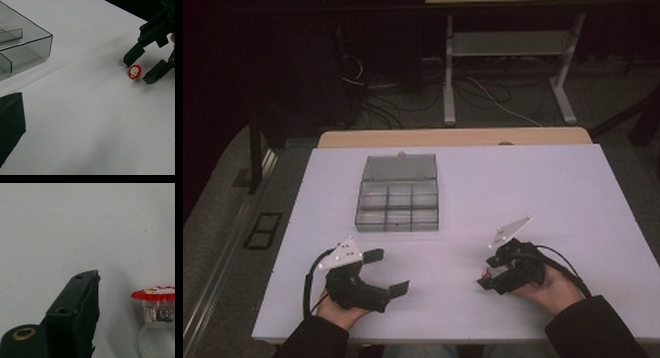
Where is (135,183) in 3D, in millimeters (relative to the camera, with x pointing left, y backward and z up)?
(-26, -133, 48)

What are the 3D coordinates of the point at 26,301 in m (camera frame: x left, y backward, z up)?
(0.030, -0.133, -0.016)

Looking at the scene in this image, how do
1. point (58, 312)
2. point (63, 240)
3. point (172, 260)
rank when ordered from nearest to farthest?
point (58, 312)
point (172, 260)
point (63, 240)

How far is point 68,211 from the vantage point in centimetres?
14.1

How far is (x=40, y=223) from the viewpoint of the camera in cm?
14.3

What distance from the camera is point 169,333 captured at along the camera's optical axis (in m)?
0.107

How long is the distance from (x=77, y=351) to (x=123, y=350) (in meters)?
0.048

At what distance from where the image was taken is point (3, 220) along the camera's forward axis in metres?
0.151

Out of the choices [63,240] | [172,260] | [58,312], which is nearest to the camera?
[58,312]

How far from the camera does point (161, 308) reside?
9.9 centimetres

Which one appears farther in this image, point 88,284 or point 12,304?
point 12,304

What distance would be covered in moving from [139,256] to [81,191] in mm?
51

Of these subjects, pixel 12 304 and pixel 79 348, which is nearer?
pixel 79 348

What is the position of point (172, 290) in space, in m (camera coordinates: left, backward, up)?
(-0.035, -0.098, -0.009)

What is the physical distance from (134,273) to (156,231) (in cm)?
2.5

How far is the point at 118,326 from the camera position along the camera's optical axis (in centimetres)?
11.5

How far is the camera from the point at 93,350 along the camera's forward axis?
114mm

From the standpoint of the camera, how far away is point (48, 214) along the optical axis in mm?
143

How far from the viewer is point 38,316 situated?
12.8cm

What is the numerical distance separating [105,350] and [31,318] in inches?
1.60

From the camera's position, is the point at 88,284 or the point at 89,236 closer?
the point at 88,284
